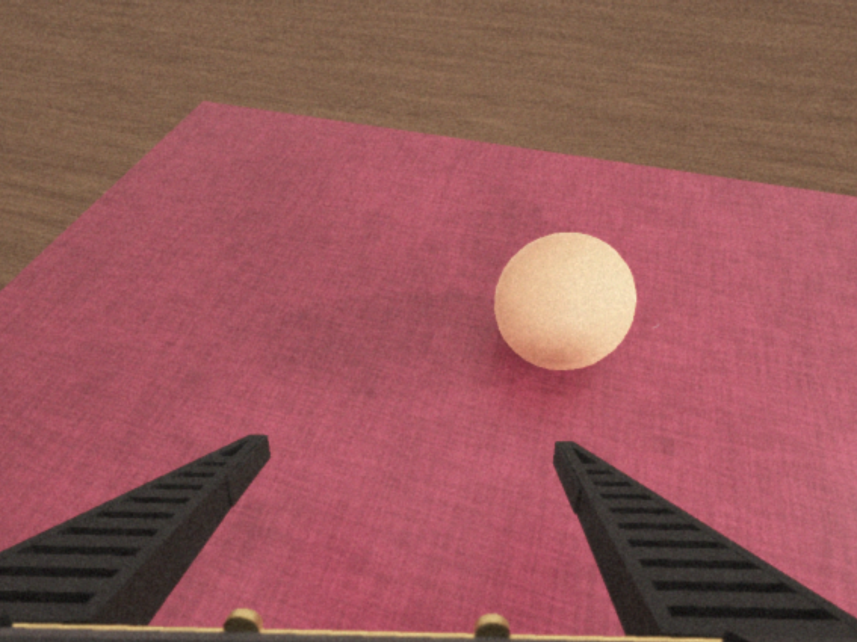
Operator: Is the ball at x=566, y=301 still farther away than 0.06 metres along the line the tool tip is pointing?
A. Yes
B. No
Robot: B.
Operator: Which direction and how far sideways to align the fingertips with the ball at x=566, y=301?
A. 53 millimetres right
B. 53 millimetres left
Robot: A.
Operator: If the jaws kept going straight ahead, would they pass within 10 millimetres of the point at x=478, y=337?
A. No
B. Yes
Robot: A.
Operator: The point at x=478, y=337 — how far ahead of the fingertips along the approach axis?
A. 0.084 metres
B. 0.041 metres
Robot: A.
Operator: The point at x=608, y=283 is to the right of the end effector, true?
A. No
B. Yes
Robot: B.
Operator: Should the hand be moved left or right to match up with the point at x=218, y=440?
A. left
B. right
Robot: A.
